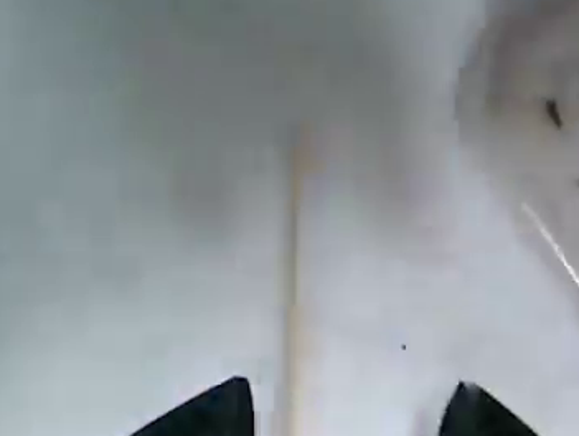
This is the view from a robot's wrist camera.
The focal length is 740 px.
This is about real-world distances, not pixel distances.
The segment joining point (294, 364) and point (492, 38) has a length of eight centimetres.
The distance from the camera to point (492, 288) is sixteen centimetres.
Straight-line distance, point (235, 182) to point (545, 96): six centimetres.
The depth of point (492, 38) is sixteen centimetres.
